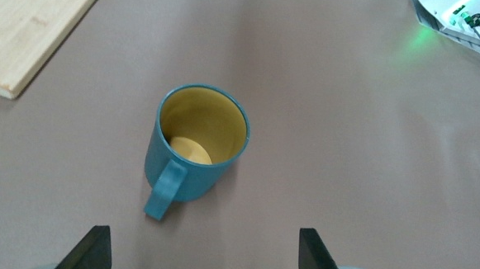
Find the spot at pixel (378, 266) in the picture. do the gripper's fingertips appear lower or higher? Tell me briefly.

In the picture, the gripper's fingertips appear higher than the spot at pixel (378, 266).

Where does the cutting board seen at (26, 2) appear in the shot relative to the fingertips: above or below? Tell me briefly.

In the shot, the cutting board seen at (26, 2) is above the fingertips.

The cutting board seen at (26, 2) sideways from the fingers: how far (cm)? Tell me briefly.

22.5 centimeters to the left or so.

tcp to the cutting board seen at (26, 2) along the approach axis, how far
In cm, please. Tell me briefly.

22.3 centimeters along the approach axis.

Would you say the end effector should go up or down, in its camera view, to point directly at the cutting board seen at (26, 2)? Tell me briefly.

Direction: up.

